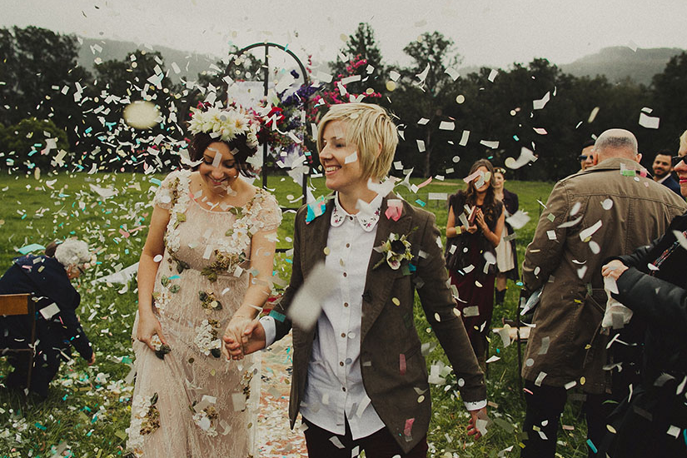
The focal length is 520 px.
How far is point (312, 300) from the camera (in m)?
2.369
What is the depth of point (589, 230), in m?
3.281
